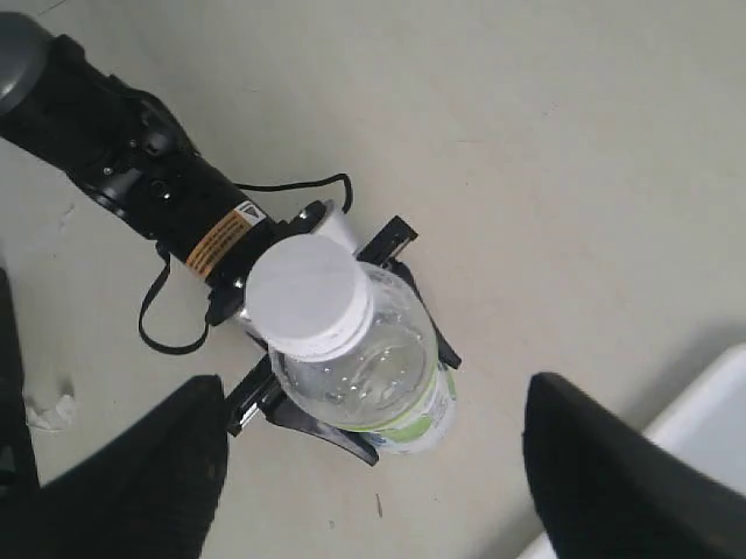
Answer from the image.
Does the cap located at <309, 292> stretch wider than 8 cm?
no

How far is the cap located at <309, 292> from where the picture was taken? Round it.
18 cm

